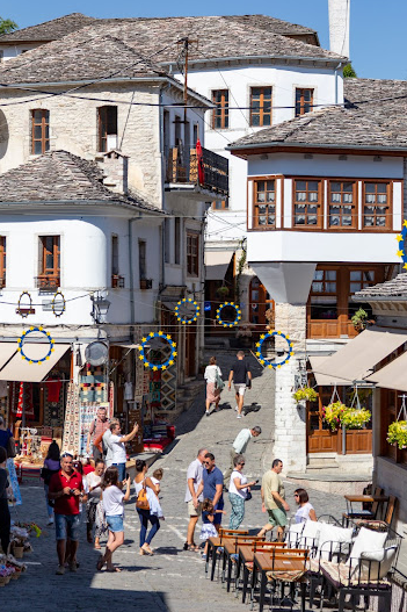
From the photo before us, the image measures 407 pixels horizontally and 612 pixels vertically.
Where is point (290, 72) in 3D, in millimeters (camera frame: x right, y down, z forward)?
(3332, -8926, 45427)

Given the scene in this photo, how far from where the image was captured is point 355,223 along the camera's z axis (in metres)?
31.6

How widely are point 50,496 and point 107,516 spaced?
1249mm

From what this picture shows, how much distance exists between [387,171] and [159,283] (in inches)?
323

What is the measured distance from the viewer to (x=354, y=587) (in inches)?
594

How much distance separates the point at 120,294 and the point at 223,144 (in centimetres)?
1479

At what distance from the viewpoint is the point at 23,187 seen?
3284 centimetres

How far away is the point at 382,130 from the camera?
107ft

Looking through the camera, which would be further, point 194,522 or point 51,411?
point 51,411

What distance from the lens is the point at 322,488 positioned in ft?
98.8

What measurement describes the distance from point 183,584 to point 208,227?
2981 cm

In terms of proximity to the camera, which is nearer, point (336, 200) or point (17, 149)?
point (336, 200)

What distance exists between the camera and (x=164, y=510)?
24.7 metres

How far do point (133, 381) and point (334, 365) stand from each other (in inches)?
465

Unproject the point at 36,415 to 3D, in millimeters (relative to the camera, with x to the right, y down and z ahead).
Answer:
(-4573, 2984, 32638)

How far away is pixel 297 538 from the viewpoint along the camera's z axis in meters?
17.2

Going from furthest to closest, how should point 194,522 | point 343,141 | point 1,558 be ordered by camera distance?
point 343,141 → point 194,522 → point 1,558

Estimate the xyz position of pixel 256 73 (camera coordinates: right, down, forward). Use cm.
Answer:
(204, -885, 4526)

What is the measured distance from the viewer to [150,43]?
45.4 m

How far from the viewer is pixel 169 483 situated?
28.1 m

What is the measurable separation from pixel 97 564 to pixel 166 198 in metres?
20.2

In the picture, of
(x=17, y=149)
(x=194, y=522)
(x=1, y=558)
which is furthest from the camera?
(x=17, y=149)

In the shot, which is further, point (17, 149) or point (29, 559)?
point (17, 149)
